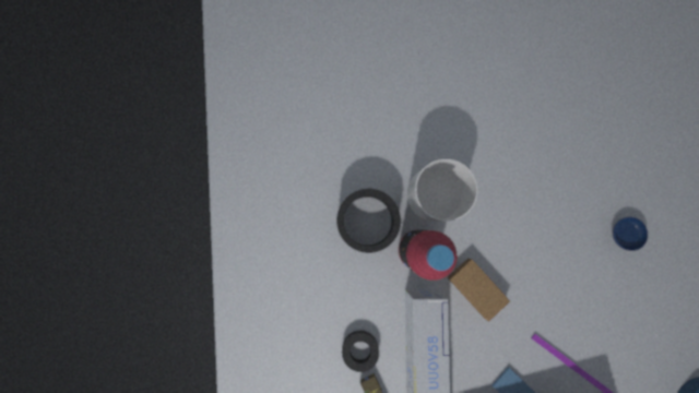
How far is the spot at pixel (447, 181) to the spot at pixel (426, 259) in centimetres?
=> 18.4 centimeters
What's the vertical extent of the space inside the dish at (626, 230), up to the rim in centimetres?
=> 1.1 centimeters
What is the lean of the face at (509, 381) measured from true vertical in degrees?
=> 90°
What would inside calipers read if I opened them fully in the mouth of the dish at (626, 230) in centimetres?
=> 5.0 centimeters
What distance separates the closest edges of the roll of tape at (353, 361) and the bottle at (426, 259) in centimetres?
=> 11.8 centimeters
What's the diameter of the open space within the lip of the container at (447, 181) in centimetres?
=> 8.5 centimeters
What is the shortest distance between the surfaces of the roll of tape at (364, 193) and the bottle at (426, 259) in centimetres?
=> 1.3 centimeters
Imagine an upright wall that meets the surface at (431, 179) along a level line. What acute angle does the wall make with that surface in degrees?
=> 90°
